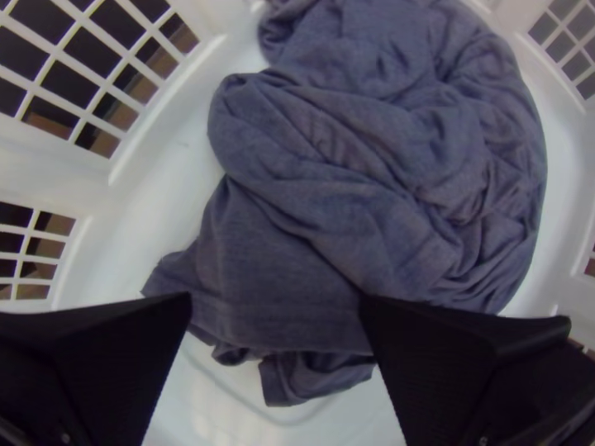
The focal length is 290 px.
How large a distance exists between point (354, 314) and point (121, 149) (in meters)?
0.17

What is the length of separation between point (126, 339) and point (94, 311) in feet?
0.04

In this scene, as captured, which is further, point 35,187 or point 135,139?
point 135,139

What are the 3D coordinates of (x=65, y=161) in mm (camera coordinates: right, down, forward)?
(-135, -38, 124)

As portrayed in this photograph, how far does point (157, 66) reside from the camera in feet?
0.49

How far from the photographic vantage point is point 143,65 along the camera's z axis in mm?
133

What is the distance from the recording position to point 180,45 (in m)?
0.15

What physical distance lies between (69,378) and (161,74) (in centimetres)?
17.9

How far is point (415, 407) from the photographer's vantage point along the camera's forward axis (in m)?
0.07

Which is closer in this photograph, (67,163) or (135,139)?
(67,163)

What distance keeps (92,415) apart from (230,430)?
140 millimetres

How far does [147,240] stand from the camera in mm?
158

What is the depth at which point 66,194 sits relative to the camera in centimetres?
13.1

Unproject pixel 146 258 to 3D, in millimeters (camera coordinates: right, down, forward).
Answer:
(-93, 22, 158)

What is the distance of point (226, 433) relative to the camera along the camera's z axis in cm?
14.5

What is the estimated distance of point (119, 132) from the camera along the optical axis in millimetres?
146

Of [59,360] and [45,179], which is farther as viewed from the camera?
[45,179]
